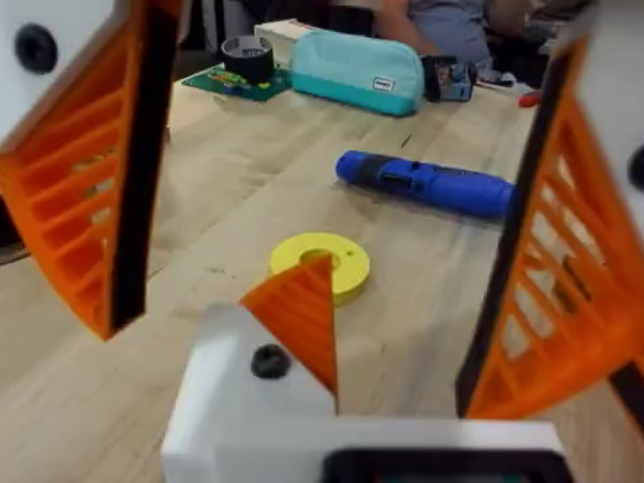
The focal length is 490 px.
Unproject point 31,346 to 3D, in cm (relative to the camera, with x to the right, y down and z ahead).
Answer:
(-21.3, 7.7, 36.2)

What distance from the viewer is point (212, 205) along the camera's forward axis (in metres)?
0.529

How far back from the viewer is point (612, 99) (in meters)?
0.109

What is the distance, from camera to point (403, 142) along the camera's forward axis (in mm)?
684

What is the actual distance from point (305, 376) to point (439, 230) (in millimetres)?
420

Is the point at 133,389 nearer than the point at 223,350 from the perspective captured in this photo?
No

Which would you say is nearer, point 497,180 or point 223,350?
point 223,350

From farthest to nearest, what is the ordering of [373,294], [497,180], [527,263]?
[497,180] > [373,294] > [527,263]

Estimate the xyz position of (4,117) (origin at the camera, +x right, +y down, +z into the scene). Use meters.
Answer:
(-0.087, -0.034, 0.137)

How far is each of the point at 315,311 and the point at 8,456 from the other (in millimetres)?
265

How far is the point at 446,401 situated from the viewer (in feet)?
1.099

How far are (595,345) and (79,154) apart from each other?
15.5cm

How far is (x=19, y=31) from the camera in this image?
0.128 meters

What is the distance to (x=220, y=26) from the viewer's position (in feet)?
8.398

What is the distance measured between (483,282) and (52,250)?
14.60 inches

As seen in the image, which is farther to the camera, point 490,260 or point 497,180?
point 497,180

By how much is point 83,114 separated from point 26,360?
11.10 inches

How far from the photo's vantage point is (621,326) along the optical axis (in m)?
0.127

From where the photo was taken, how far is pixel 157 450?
0.983 feet

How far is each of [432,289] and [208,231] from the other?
8.85 inches

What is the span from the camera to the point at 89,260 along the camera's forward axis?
15.7 centimetres

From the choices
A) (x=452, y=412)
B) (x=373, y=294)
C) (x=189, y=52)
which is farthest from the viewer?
(x=189, y=52)

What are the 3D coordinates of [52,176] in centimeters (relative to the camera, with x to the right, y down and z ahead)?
(-8.1, -2.0, 14.9)
